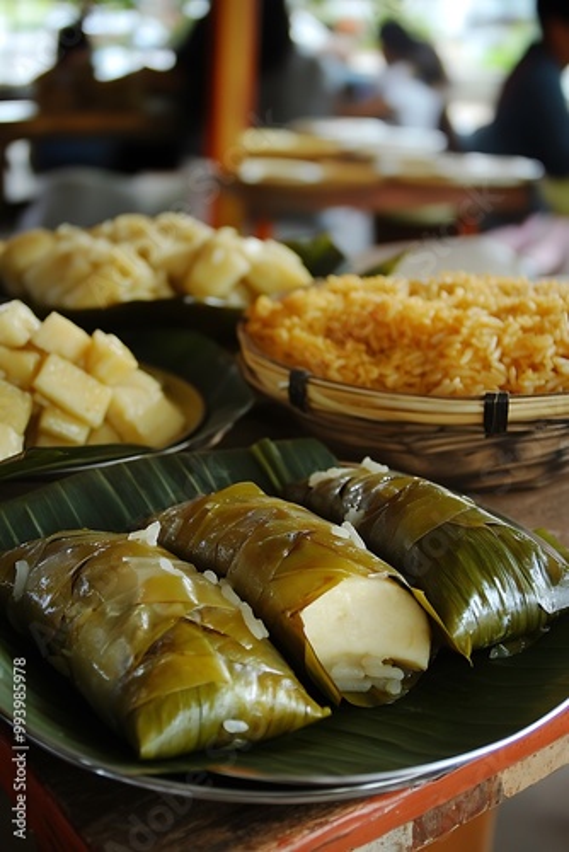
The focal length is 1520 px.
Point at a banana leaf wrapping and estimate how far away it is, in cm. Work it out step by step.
Position in the image: (309, 592)
Edges: (193, 500), (418, 673)
Apparent span = sqrt((418 - 193)^2 + (673 - 500)^2) = 284 px
Physical span ≈ 11.7 cm
Distance from the camera = focal length * physical span / apparent span = 1520 * 11.7 / 284 = 62.6 cm
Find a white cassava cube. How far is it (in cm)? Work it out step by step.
Position in the image: (72, 391)
Edges: (41, 367), (104, 413)
Apparent span = sqrt((104 - 41)^2 + (413 - 367)^2) = 78 px
Physical span ≈ 3.9 cm
Distance from the camera = focal length * physical span / apparent span = 1520 * 3.9 / 78 = 76.0 cm
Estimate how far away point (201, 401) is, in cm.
80.3
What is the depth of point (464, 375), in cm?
72.8
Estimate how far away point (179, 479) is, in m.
0.712
